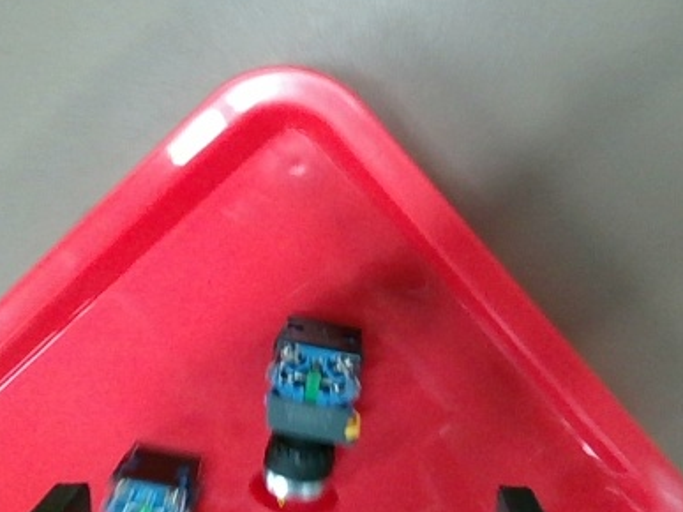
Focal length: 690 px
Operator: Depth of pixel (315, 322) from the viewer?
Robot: About 11.3 inches.
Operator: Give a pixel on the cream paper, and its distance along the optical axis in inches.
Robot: No cream paper in view.
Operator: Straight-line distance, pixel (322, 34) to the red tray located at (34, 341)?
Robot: About 6.9 inches.
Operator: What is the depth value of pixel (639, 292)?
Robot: About 11.0 inches.
